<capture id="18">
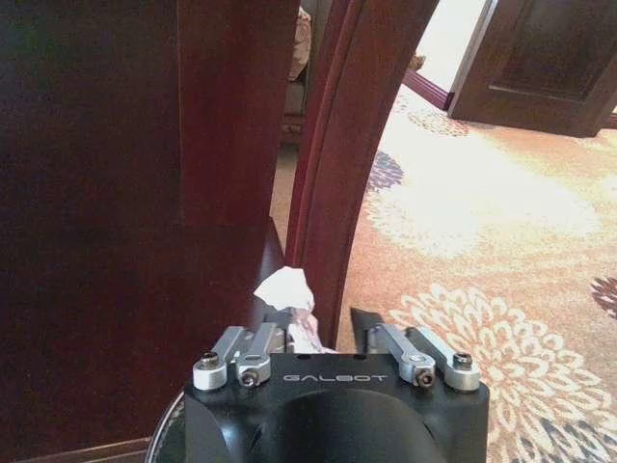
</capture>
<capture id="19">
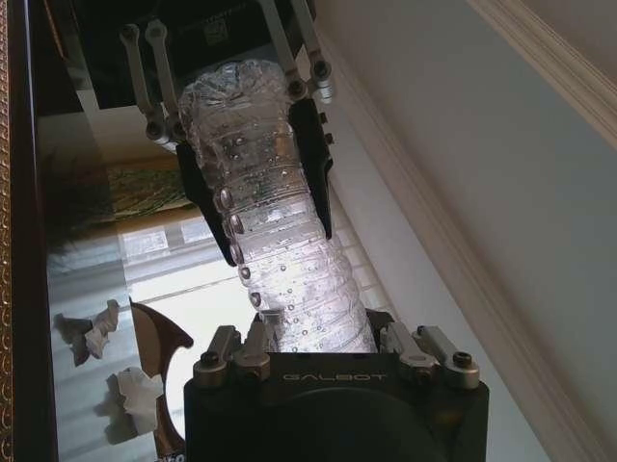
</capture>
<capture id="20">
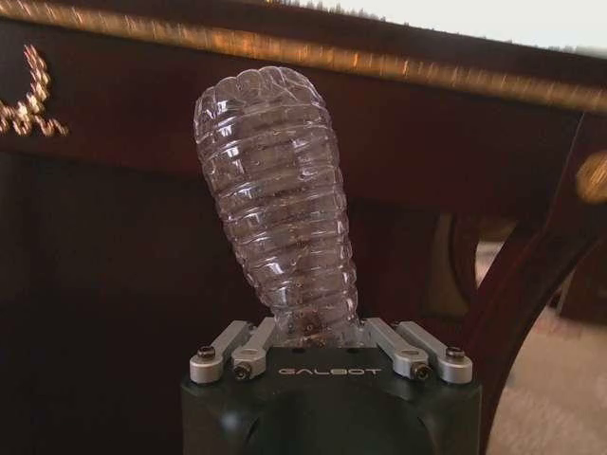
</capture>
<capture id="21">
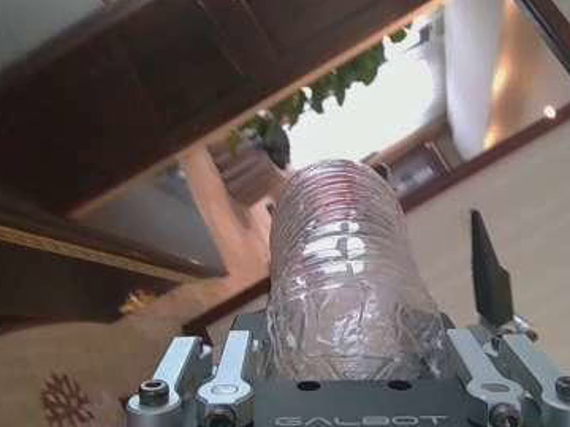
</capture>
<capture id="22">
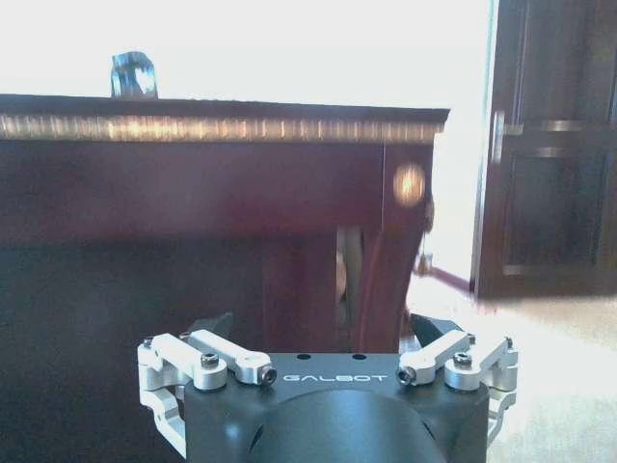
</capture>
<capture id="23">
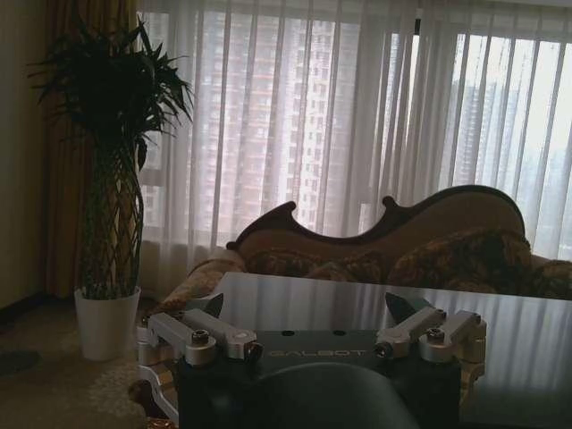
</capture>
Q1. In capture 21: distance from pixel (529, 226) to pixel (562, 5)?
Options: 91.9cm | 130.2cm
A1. 91.9cm

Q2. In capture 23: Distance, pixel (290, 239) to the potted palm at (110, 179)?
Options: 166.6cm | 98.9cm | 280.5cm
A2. 98.9cm

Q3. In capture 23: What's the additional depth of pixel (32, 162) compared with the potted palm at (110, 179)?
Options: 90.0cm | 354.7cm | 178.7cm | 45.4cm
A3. 45.4cm

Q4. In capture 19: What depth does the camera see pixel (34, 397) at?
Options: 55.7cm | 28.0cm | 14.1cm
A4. 28.0cm

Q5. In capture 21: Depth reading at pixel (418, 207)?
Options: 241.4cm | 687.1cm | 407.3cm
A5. 241.4cm

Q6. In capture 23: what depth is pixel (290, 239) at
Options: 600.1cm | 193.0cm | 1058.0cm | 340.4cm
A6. 193.0cm

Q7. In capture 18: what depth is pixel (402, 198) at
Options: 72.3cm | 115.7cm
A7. 115.7cm

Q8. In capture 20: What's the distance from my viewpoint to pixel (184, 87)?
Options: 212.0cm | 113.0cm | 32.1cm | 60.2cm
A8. 32.1cm

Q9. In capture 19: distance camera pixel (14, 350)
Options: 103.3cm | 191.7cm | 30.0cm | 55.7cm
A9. 30.0cm

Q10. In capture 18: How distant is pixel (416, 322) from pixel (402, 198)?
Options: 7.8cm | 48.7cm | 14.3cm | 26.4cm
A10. 48.7cm

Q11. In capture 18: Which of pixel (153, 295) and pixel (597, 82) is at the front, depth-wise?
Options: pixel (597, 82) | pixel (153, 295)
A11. pixel (153, 295)

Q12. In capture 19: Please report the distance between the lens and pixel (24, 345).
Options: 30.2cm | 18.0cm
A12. 30.2cm

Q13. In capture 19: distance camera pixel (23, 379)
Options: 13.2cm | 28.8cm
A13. 28.8cm

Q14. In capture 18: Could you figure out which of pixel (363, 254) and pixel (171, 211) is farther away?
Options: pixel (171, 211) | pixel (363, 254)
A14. pixel (363, 254)

